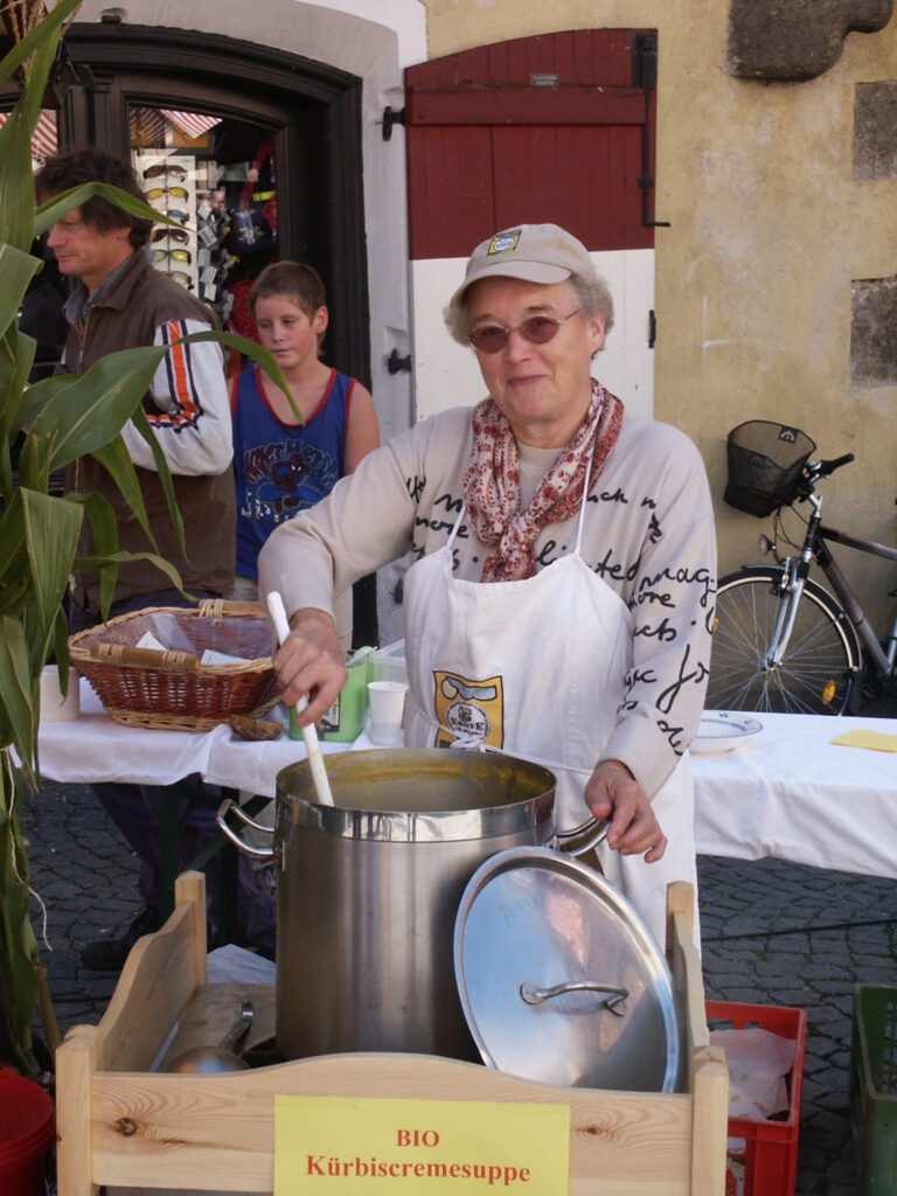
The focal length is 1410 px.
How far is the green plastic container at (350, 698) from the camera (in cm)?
290.4
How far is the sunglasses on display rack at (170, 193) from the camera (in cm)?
593.0
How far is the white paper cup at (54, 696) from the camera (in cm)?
298.0
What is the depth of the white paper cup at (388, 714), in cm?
283.6
